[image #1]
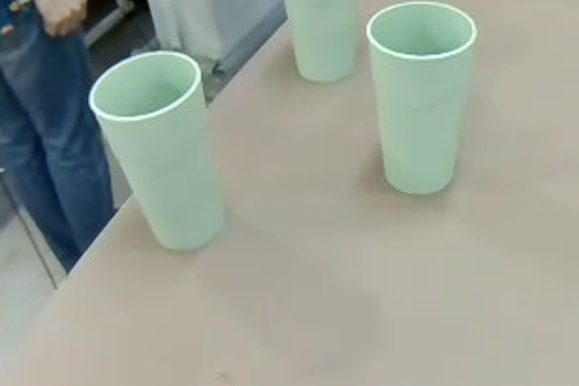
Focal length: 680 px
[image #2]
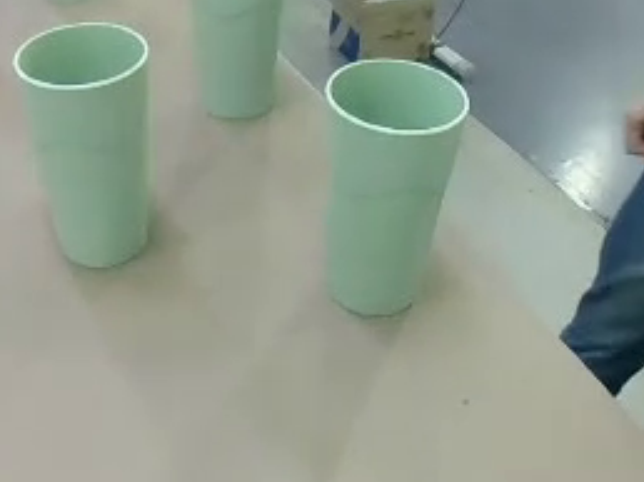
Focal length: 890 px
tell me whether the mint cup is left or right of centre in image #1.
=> right
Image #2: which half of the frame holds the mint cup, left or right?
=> left
